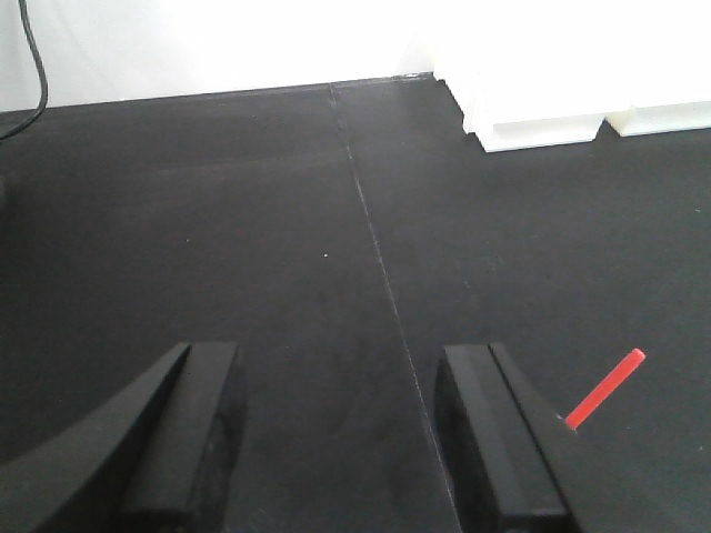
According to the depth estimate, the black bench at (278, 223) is 0.55 m from the camera.
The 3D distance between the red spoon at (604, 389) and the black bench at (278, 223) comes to 0.34 m.
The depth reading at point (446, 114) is 0.68 m.
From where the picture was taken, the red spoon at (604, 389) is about 0.30 m away.
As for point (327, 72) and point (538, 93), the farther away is point (327, 72).
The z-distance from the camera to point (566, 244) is 0.51 m.
